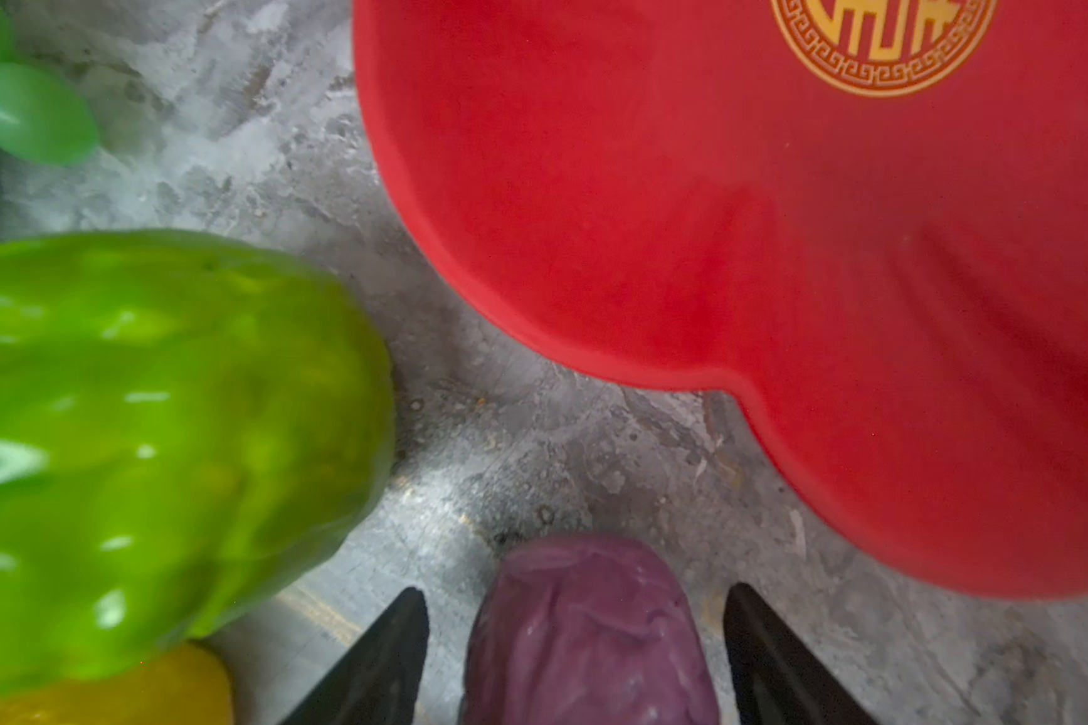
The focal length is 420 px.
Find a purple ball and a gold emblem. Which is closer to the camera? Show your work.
Purple ball: pixel (587, 675), depth ≈ 7.0 cm
Gold emblem: pixel (880, 48), depth ≈ 10.9 cm
Compare the depths: 7.0 < 10.9
Closer: purple ball
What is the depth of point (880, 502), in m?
0.066
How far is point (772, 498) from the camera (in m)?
0.116
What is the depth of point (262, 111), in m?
0.113
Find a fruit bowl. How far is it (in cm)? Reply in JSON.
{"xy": [863, 212], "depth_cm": 11.1}
